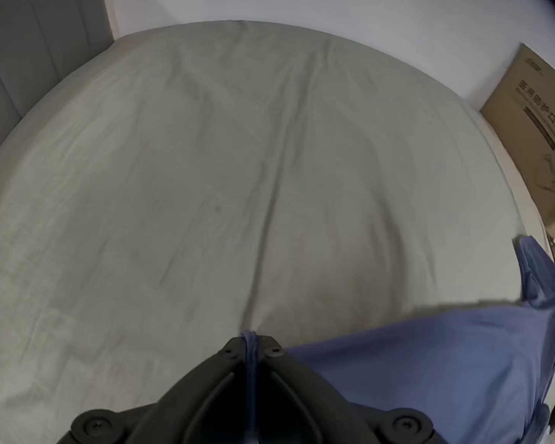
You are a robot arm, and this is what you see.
Operator: Find the depth of pixel <160, 229>. (Unit: mm)
Robot: 139 millimetres
Operator: Where along the depth axis is pixel <126, 206>, counting from the camera in mm?
Robot: 143 millimetres
Operator: At what distance from the camera does pixel <375, 116> appear in mm?
Robot: 273 millimetres
